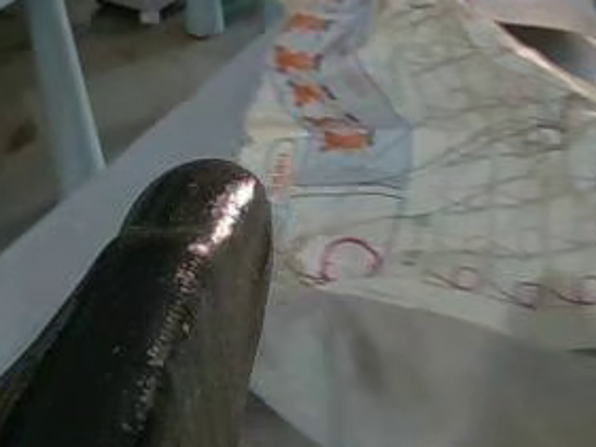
Operator: What is the depth value of point (x=304, y=104)?
A: 25 centimeters B: 13 centimeters C: 46 centimeters
Robot: A
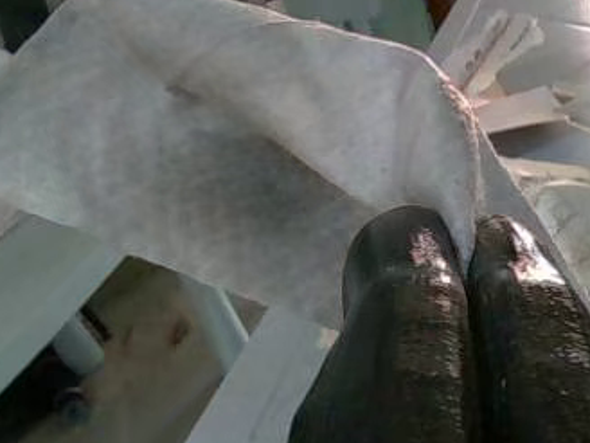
Operator: What is the depth value of point (x=326, y=62)?
A: 24 centimeters B: 11 centimeters C: 52 centimeters
Robot: B
